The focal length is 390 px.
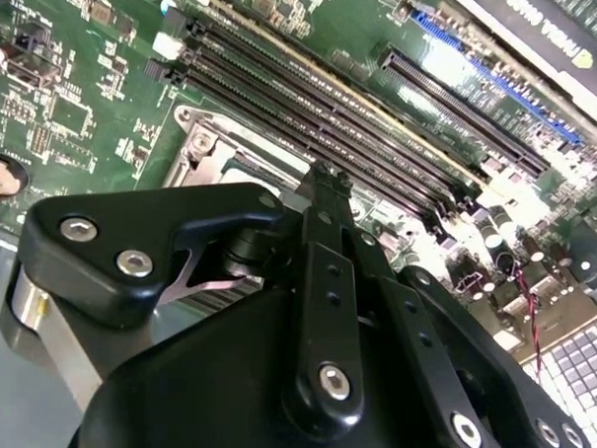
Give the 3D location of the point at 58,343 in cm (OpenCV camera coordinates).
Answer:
(-4.3, 2.2, 7.0)

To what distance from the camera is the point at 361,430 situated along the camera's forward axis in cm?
6.5

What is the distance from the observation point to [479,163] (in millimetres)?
182

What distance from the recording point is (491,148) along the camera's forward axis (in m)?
0.168

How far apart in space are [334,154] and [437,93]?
0.050m

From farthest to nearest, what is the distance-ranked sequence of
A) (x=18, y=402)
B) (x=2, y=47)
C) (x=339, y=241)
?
(x=18, y=402), (x=2, y=47), (x=339, y=241)

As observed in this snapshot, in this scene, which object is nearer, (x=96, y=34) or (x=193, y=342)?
(x=193, y=342)

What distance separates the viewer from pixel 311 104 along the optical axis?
0.542 ft

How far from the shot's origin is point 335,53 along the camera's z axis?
0.155 metres

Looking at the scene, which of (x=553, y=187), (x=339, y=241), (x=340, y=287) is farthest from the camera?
(x=553, y=187)

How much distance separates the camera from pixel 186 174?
0.603 feet

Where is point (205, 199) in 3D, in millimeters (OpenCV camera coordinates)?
(-24, -6, 100)

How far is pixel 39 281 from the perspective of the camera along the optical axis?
70mm

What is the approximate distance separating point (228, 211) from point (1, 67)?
142mm

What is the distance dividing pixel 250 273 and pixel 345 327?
0.041 meters

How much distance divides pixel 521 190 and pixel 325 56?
11.4cm

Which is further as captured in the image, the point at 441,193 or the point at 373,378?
the point at 441,193

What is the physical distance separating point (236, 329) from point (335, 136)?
119 millimetres

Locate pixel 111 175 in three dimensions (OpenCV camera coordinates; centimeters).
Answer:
(-9.3, -2.4, 19.2)

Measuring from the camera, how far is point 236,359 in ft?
0.220

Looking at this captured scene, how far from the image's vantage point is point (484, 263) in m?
0.216
